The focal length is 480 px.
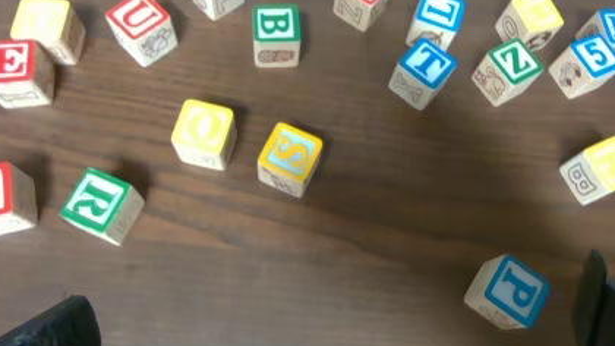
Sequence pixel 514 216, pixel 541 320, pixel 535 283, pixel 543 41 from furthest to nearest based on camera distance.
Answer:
pixel 543 41
pixel 514 216
pixel 541 320
pixel 535 283

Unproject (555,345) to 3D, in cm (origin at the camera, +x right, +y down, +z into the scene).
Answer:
(14.8, 10.2, 27.8)

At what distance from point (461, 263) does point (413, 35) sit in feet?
0.523

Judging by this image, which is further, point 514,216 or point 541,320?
point 514,216

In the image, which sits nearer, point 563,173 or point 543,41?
point 563,173

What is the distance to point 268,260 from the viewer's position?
11.25 inches

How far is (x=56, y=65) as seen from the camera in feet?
1.057

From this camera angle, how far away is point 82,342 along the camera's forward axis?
0.091 meters

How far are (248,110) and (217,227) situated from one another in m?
0.081

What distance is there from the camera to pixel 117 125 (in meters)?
0.310

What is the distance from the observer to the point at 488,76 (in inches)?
12.63

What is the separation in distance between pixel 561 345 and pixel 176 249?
0.235m

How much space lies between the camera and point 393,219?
29.9cm

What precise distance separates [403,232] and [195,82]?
17.0 centimetres

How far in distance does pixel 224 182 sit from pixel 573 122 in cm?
24.9

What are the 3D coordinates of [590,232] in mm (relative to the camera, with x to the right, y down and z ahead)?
(186, 39, 304)

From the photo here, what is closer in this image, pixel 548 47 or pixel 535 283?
pixel 535 283

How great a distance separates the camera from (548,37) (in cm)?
33.9

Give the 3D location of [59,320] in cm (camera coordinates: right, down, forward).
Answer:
(-4.3, 2.5, 8.4)

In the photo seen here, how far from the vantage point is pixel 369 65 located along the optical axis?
33.7 cm

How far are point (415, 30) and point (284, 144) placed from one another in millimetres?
130

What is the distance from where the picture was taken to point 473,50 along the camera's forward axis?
34.9cm

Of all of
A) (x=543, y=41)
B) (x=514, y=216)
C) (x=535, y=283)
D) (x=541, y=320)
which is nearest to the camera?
(x=535, y=283)
